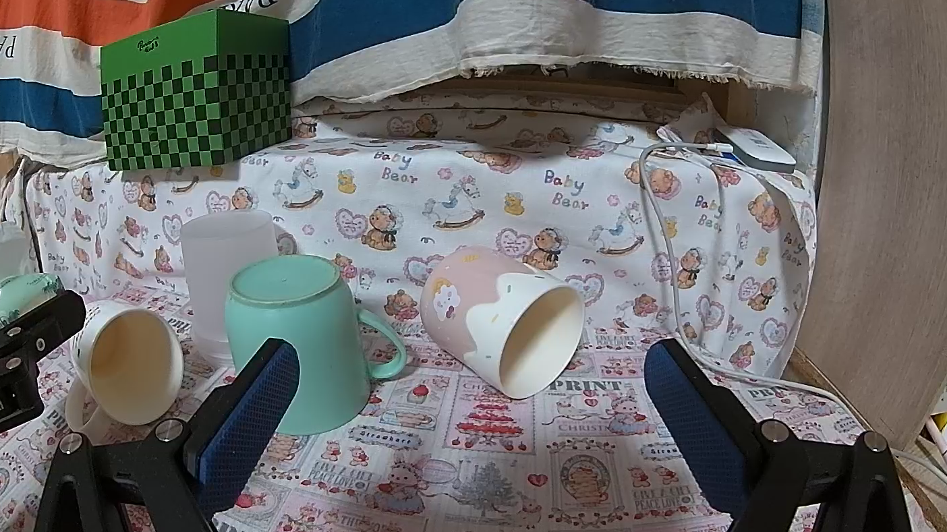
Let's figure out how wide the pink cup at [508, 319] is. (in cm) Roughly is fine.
roughly 7 centimeters

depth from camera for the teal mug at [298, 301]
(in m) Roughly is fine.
Somewhere near 0.21 meters.

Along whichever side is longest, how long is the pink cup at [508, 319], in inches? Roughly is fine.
It's 5 inches long.

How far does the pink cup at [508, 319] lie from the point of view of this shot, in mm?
The depth is 232 millimeters.

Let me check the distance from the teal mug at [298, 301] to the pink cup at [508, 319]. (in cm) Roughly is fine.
Estimated: 12 centimeters.

